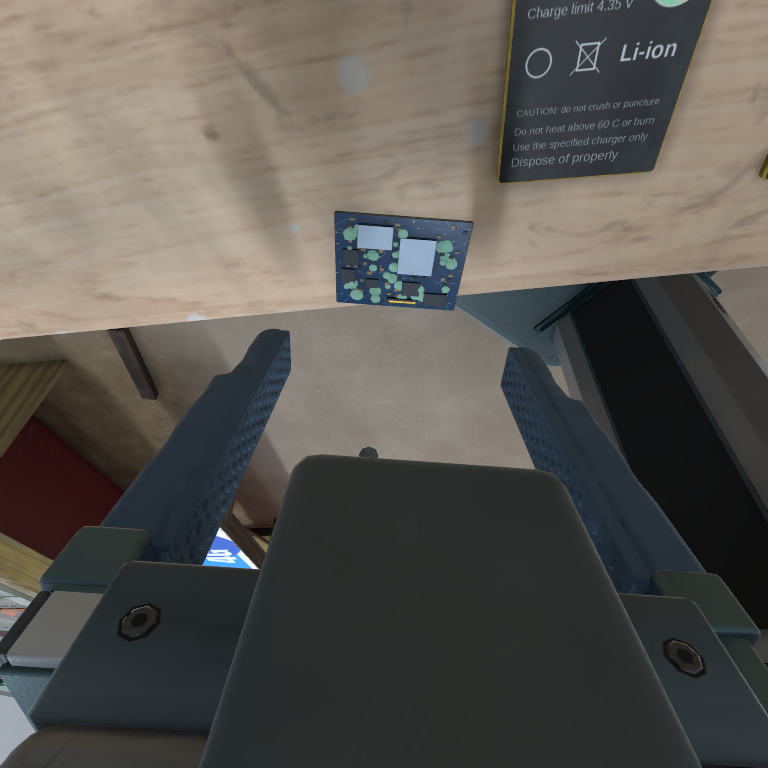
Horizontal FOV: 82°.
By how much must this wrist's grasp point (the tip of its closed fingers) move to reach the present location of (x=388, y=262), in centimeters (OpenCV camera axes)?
(-0.3, -4.9, 4.4)

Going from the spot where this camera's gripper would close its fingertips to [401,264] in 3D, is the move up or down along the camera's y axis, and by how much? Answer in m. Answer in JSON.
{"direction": "up", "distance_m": 0.047}

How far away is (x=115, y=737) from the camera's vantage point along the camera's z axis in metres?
0.044

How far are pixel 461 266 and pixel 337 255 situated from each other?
0.060 m

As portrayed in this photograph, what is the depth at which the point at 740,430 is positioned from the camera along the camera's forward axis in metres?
0.547

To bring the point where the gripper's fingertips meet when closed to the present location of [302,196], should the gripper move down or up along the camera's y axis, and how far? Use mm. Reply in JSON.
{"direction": "up", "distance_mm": 71}

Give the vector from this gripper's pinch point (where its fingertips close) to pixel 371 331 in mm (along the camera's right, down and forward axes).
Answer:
(-42, -145, 1140)

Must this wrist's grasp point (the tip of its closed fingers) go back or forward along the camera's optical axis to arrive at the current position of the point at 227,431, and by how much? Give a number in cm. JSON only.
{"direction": "back", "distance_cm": 6.2}

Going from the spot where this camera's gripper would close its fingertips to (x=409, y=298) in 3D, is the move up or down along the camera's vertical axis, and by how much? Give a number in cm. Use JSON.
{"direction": "up", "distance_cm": 3.4}

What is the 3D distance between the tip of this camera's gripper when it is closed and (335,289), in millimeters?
77

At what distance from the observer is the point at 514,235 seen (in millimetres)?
201

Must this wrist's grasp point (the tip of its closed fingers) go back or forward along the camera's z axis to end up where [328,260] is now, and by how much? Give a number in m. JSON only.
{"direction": "forward", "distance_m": 0.047}

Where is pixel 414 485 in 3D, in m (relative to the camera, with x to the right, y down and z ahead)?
(0.003, 0.011, 0.047)

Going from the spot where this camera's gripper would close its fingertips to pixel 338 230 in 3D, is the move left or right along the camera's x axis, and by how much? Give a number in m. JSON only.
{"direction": "left", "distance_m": 0.026}

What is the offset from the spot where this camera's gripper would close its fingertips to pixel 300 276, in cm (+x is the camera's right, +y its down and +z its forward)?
(-4.7, -4.4, 5.4)

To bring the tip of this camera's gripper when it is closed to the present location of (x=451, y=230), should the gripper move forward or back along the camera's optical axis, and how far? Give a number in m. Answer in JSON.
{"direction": "forward", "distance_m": 0.031}

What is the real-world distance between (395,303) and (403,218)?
46mm

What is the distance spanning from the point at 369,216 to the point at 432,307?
0.193ft

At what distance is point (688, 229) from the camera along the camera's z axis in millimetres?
196

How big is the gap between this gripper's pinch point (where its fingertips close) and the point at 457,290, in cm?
7.4
